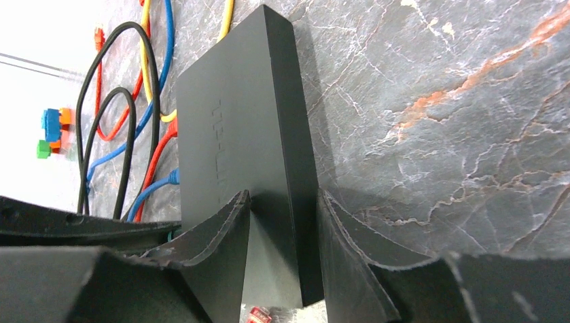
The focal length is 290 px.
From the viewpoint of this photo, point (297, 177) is one hundred forty-six millimetres away.
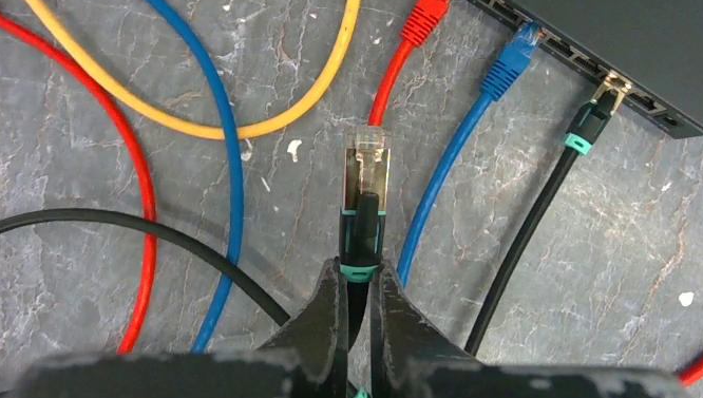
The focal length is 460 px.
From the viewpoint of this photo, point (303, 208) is two hundred twenty-seven millimetres away.
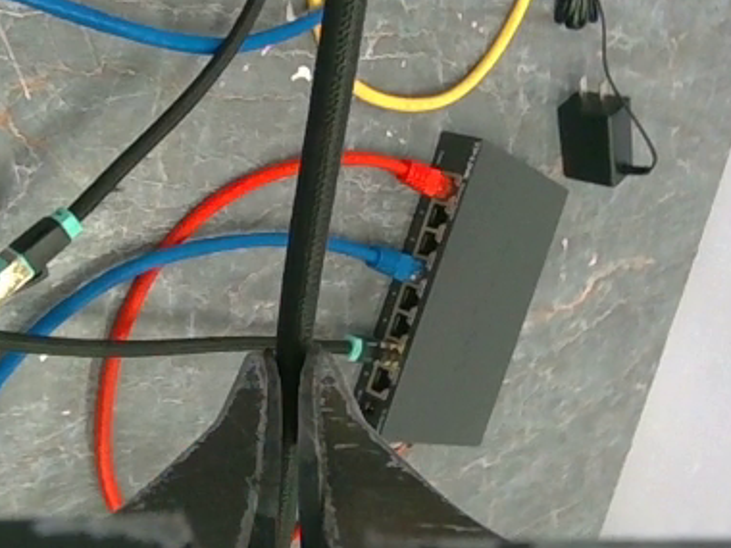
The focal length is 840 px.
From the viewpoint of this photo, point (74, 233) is two hundred sixty-four millimetres away.
